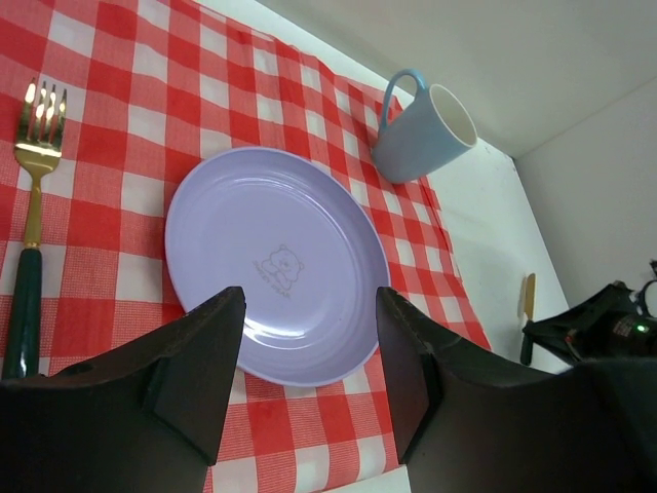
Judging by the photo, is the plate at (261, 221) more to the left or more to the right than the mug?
left
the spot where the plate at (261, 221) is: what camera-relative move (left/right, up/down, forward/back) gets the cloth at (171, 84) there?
right 7.7 centimeters, then down 11.7 centimeters, then back 0.5 centimeters
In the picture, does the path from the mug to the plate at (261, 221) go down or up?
down
